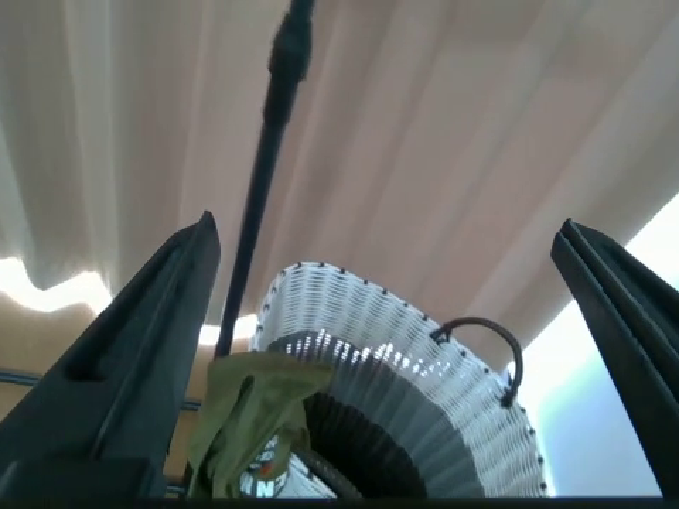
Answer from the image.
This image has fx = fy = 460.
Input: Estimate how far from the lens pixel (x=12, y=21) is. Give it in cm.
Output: About 64 cm.
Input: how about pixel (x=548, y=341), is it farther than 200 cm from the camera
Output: nope
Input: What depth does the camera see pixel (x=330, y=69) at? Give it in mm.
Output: Maybe 764 mm.
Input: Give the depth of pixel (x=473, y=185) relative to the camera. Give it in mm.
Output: Close to 913 mm.
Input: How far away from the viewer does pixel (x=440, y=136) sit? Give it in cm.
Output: Depth: 88 cm.
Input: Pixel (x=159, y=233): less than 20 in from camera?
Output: nope
